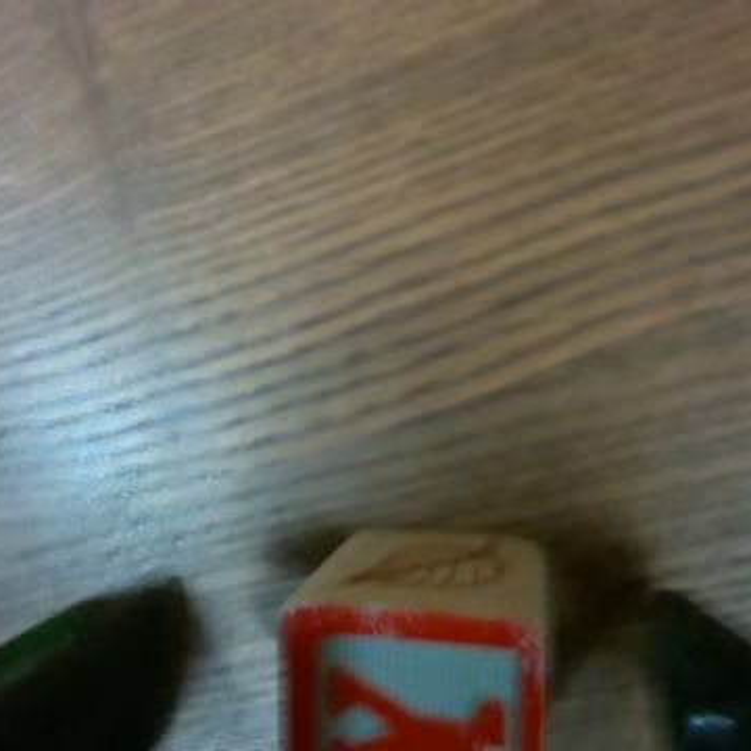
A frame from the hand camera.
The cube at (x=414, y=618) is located 0.9 inches from the end effector's fingertips.
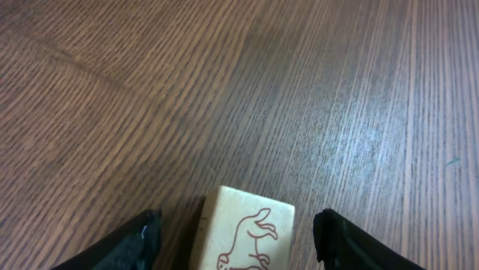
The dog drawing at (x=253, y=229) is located 0.6 inches from the end effector's fingertips.
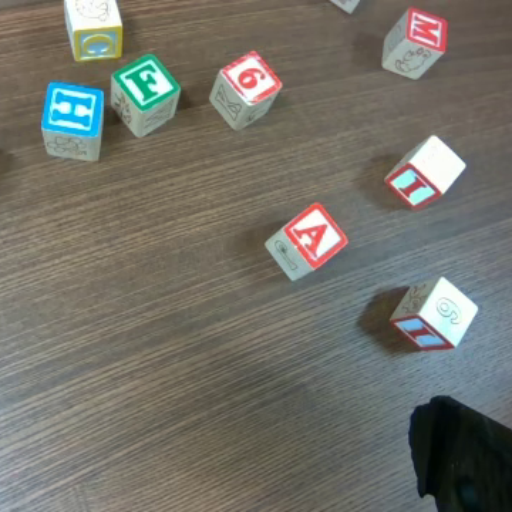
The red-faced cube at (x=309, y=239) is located 6.9 inches from the end effector's fingertips.
